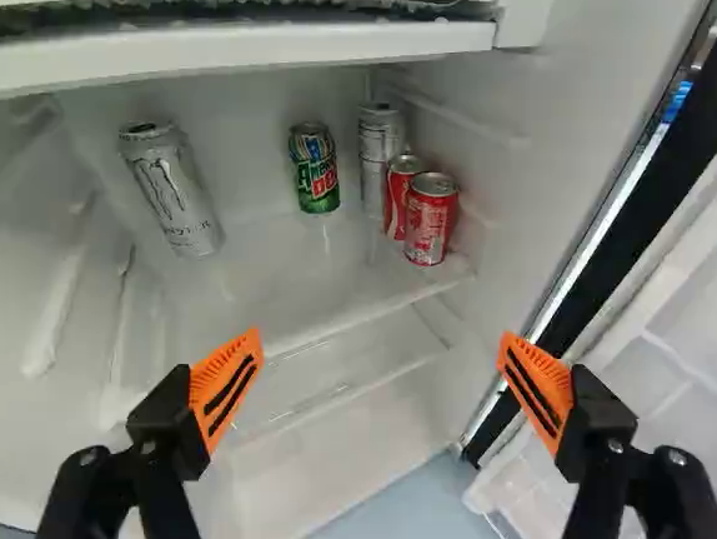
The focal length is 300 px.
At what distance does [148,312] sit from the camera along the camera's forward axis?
15.79 inches

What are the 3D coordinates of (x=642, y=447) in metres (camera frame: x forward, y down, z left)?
(0.199, 0.132, -0.211)

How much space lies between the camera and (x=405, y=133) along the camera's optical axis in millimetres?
386

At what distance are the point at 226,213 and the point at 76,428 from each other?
30.8 centimetres

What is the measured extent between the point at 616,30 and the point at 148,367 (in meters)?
0.507

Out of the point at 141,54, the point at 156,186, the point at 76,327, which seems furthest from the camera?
the point at 156,186

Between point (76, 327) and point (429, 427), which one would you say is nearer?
point (76, 327)

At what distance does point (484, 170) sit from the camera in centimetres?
30.3

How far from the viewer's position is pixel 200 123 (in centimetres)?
38.8

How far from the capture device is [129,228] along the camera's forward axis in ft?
1.377

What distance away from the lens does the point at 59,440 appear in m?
0.205

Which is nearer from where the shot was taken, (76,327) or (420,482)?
(76,327)

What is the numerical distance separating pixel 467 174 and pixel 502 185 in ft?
0.162

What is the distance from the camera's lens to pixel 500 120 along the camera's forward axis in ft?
0.876

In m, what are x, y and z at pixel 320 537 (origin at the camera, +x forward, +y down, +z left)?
(0.476, 0.434, 0.061)

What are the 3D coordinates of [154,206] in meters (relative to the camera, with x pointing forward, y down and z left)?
(0.353, -0.070, 0.229)

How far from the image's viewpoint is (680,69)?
0.153 metres

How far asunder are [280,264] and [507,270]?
0.375m

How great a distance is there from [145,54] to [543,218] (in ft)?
0.964

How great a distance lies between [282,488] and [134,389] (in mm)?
347

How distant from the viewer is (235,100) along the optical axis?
0.389m

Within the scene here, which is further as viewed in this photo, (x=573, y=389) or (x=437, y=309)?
(x=437, y=309)

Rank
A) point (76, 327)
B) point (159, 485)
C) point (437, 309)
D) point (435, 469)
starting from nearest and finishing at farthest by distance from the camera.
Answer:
point (159, 485)
point (76, 327)
point (437, 309)
point (435, 469)
